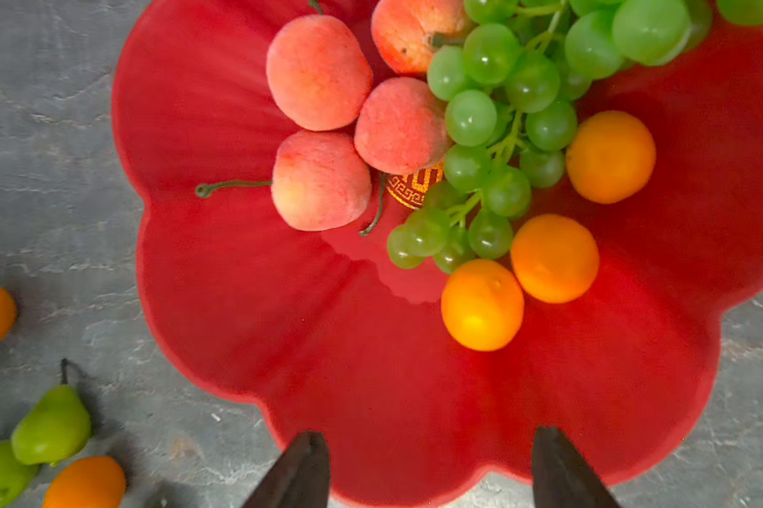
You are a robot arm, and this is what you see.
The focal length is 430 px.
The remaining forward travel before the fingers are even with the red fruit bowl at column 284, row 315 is 0.085 m.
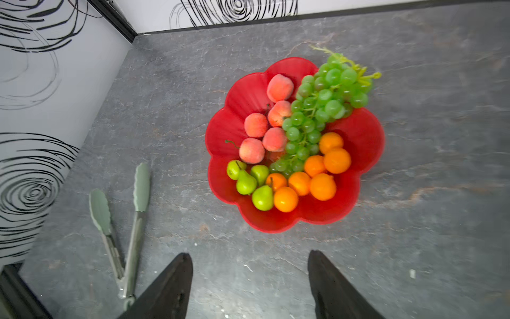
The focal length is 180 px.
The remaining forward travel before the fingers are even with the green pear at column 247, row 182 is 0.158 m.
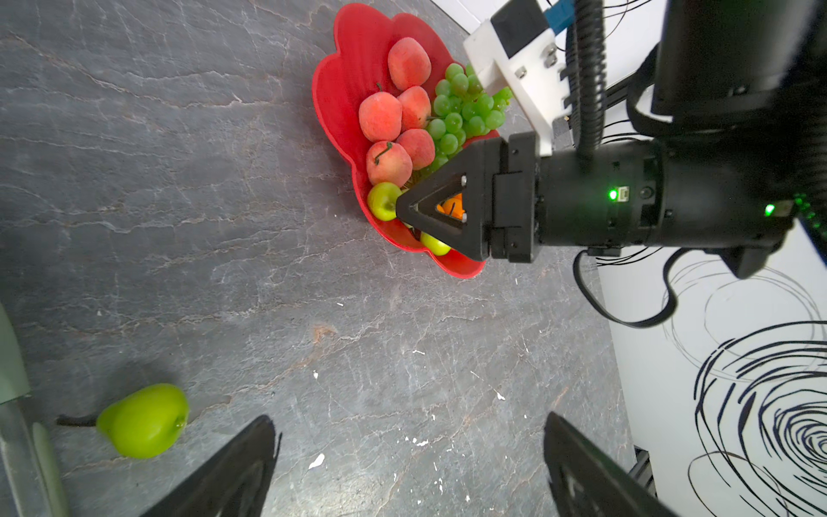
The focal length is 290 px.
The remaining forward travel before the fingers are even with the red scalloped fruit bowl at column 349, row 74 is 0.234 m.
